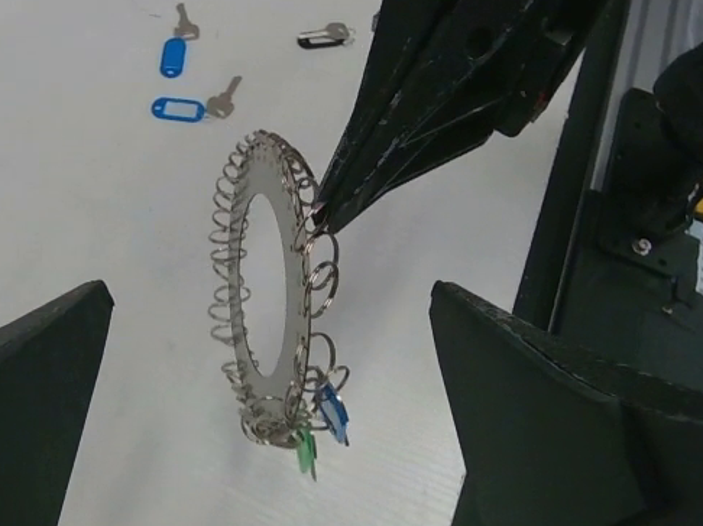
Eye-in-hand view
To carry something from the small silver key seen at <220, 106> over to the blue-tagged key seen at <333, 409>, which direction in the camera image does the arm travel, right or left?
Right
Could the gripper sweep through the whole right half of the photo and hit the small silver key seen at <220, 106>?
No
